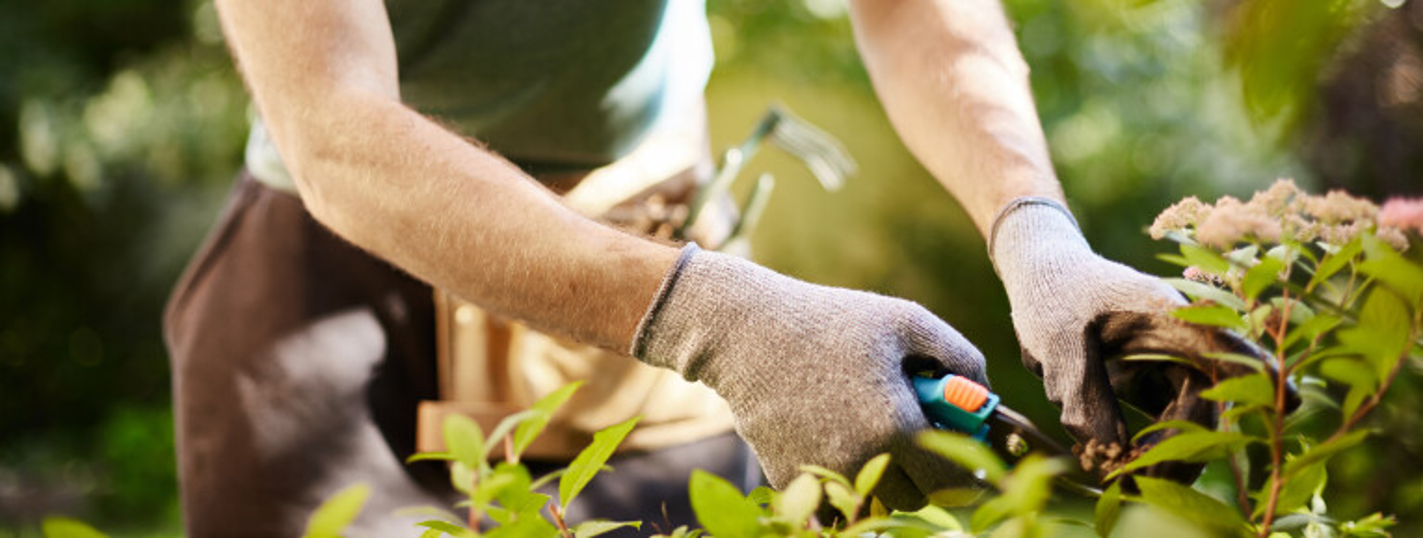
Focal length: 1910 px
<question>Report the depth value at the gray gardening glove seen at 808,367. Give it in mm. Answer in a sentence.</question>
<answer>It's 1071mm away.</answer>
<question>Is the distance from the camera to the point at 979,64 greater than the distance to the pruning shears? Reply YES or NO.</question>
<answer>YES</answer>
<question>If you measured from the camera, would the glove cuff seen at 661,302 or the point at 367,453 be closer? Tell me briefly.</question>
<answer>Should be the glove cuff seen at 661,302.</answer>
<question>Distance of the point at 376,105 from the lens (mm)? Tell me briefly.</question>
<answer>Roughly 1141mm from the viewpoint.</answer>
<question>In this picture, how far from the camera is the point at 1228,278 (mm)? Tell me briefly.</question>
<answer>About 966mm from the camera.</answer>
